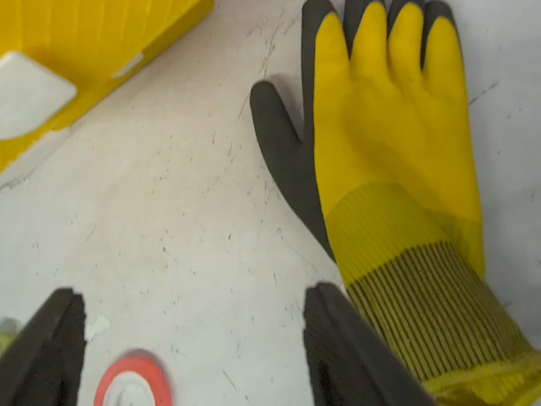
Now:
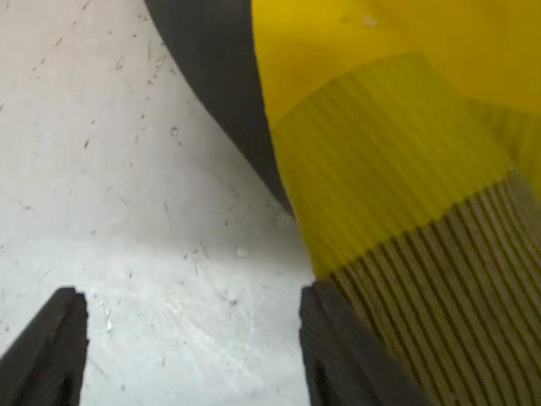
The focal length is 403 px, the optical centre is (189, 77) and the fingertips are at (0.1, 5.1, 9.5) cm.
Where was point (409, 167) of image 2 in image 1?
[386, 231]
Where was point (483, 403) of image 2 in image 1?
[426, 345]
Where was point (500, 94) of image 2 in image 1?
[450, 208]
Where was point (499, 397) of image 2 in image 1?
[430, 342]
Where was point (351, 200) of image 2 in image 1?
[359, 248]
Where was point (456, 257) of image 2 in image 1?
[407, 274]
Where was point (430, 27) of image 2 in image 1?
[404, 172]
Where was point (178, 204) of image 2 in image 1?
[281, 275]
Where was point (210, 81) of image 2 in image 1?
[296, 197]
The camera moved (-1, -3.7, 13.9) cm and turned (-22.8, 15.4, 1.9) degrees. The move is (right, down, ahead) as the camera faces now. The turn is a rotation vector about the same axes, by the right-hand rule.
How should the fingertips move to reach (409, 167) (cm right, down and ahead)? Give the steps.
Match in image 1: (386, 231)
Lens distortion: small
Without the rotation = (386, 231) rotated by (22.8, -15.4, -1.9) degrees = (258, 54)
Parallax in x = 258 - 409 = -151 px
Pixels from centre = 258 - 189 = 69 px
Depth = (focal length · move right - pixels from centre · move ahead) / parallax = (403 · (-1) - 69 · 13.9) / (-151) = (-403 - 959.1) / (-151) = -1362.1 / (-151) = 9.0 cm
Right of the camera = (x - centre x) · depth / focal length = (409 - 189) · 9.0 / 403 = 4.9 cm
Down from the camera = (y - centre y) · depth / focal length = (167 - 77) · 9.0 / 403 = 2.0 cm
From the fingertips = (right, down, depth) - fingertips = (4.9, 2.0, 9.0) - (0.1, 5.1, 9.5) = (4.8, -3.1, -0.5) cm
Would closing now pinch that exact spot? no
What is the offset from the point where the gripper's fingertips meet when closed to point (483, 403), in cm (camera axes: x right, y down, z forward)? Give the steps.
Match in image 1: (426, 345)
Lens distortion: small
Without the rotation = (426, 345) rotated by (22.8, -15.4, -1.9) degrees = (279, 135)
Parallax in y = 135 - 403 = -268 px
Pixels from centre = 135 - 77 = 58 px
Depth = (focal length · move down - pixels from centre · move ahead) / parallax = (403 · (-3.7) - 58 · 13.9) / (-268) = (-1491.1 - 806.2) / (-268) = -2297.3 / (-268) = 8.6 cm
Right of the camera ≈ 6.3 cm
Down from the camera ≈ 6.5 cm
From the fingertips = (right, down, depth) - fingertips = (6.3, 6.5, 8.6) - (0.1, 5.1, 9.5) = (6.2, 1.4, -0.9) cm
Would closing now pinch that exact spot? no
